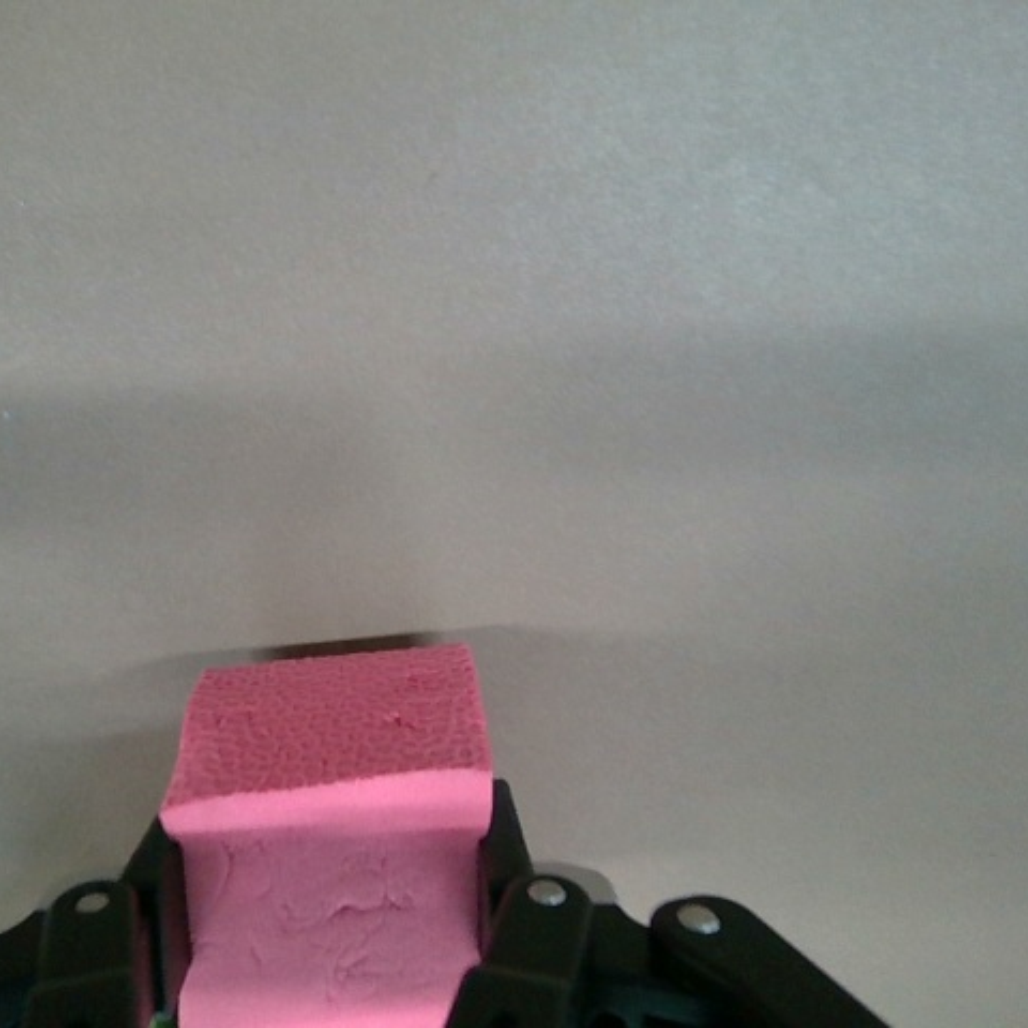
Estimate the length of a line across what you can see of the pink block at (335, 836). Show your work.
Physical span ≈ 5.0 cm
Opposite edges: (174, 836), (480, 836)
Apparent span = 480 - 174 = 306 px
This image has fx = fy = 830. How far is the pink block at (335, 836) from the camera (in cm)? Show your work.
Distance = focal length × physical span / apparent span = 830 × 5.0 / 306 = 13.6 cm
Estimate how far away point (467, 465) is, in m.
0.193
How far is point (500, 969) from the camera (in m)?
0.094
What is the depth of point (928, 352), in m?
0.191
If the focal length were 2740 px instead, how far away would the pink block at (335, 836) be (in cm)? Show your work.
Distance = focal length × physical span / apparent span = 2740 × 5.0 / 306 = 44.8 cm
